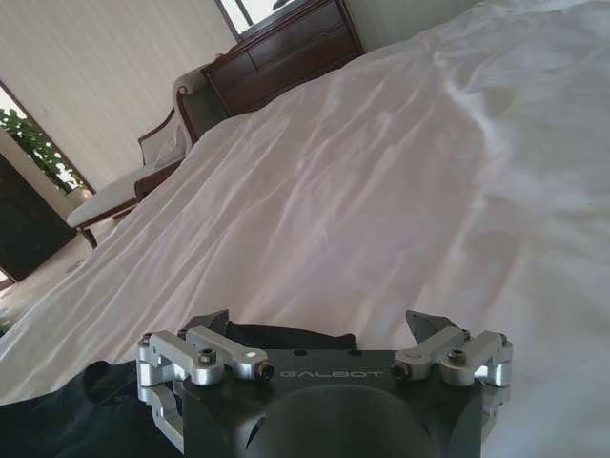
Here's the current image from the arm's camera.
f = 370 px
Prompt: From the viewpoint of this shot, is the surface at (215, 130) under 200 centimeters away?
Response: Yes.

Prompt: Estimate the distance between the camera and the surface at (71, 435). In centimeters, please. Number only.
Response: 33.7

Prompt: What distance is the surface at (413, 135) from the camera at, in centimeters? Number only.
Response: 53.8

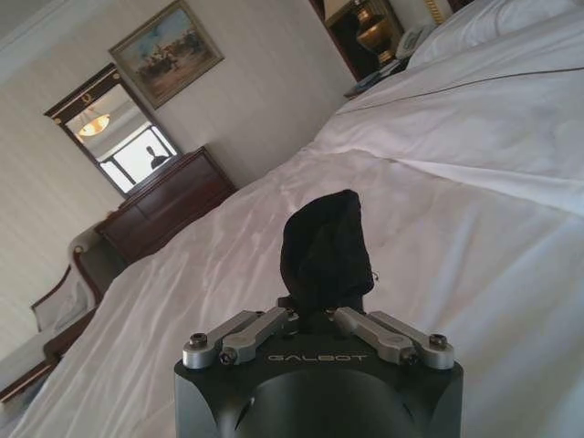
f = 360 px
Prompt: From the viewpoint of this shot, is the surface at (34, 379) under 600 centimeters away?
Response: Yes.

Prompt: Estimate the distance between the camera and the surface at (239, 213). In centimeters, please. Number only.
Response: 129.5

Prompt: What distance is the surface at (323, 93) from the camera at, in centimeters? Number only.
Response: 347.8

